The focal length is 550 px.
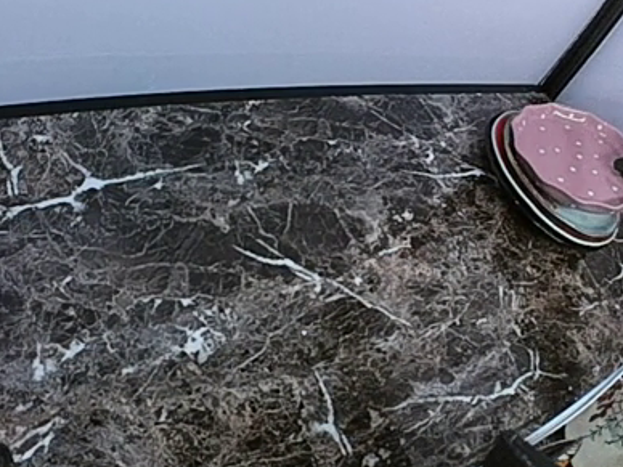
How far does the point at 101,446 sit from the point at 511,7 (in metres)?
0.709

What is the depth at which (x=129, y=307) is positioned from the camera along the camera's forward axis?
39.1 centimetres

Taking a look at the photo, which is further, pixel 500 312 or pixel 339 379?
pixel 500 312

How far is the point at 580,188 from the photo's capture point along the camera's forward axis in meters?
0.612

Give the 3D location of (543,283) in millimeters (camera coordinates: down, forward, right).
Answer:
(59, 588, 263)

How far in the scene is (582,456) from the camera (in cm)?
42.5

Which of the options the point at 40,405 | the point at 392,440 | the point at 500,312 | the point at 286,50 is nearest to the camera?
the point at 40,405

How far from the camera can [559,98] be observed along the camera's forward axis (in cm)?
92.3

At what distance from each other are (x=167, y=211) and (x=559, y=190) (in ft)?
1.409

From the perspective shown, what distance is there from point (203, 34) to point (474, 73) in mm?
453

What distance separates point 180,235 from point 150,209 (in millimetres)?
34

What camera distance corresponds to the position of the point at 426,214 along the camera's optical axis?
573mm

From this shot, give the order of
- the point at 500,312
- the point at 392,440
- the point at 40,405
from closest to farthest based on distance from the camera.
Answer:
the point at 40,405, the point at 392,440, the point at 500,312

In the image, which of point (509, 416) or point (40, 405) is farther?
point (509, 416)

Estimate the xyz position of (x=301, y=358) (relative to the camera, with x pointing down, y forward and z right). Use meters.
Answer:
(0.098, 0.424, -0.007)

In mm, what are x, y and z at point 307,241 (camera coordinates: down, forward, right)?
(7, 490, -4)

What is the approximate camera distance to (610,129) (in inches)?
27.10

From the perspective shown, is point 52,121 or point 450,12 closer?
point 52,121

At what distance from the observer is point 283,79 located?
0.613 metres

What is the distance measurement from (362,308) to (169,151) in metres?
0.222

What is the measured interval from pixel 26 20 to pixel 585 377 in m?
0.646

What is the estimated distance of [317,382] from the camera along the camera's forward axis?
0.418 meters

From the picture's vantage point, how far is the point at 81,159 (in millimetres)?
444
